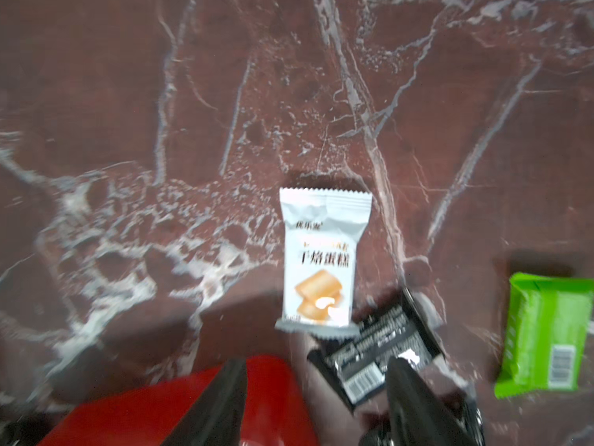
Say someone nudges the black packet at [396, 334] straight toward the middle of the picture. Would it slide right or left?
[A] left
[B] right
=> [A]
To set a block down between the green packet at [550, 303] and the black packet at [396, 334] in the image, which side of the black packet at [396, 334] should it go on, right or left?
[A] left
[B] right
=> [B]
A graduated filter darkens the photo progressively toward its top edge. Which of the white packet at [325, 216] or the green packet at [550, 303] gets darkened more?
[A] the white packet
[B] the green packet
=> [A]
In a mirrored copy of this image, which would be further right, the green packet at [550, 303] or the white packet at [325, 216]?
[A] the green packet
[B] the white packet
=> [B]
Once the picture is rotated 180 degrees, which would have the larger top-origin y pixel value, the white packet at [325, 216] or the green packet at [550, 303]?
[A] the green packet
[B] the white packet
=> [B]
